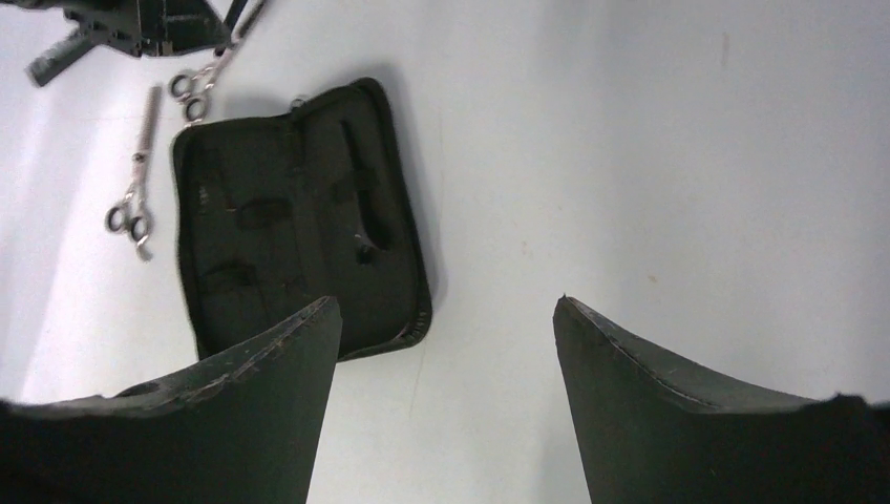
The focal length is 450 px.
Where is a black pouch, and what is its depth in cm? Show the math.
Location: (298, 231)
Edge pixels: (178, 257), (409, 207)
Apparent size = √((409 − 178)² + (257 − 207)²) = 236 px
Actual size ≈ 18.4 cm
Depth = focal length × actual size ÷ apparent size = 450 × 18.4 ÷ 236 = 35.1 cm
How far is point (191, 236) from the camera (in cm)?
35.3
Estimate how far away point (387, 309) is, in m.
0.34
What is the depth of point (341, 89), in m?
0.36
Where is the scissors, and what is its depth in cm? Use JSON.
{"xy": [190, 93], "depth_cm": 41.9}
